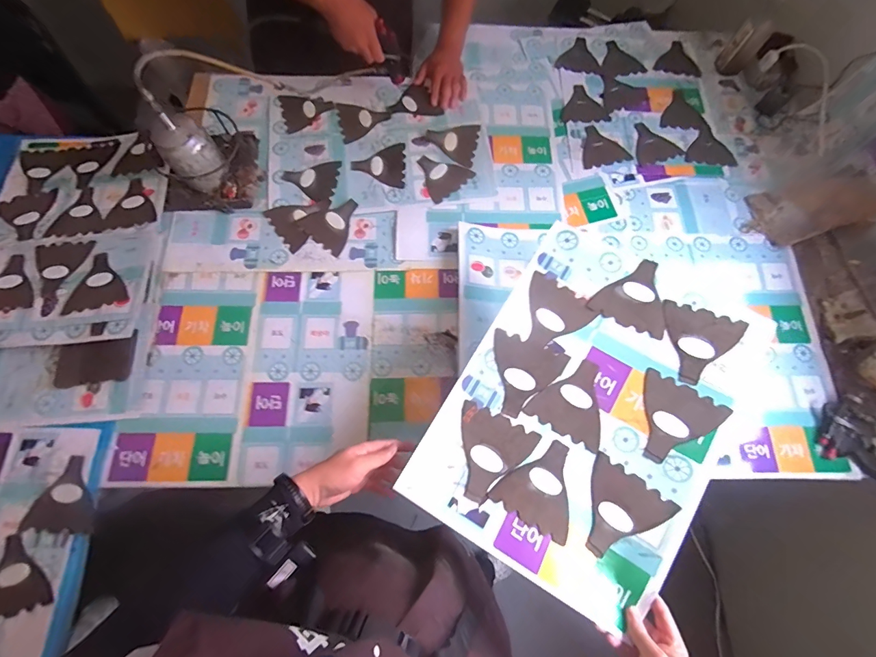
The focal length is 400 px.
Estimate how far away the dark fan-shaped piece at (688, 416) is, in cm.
58.8
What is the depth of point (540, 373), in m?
0.614
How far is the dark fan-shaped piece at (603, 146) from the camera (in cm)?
94.1
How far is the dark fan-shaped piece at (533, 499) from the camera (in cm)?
57.3
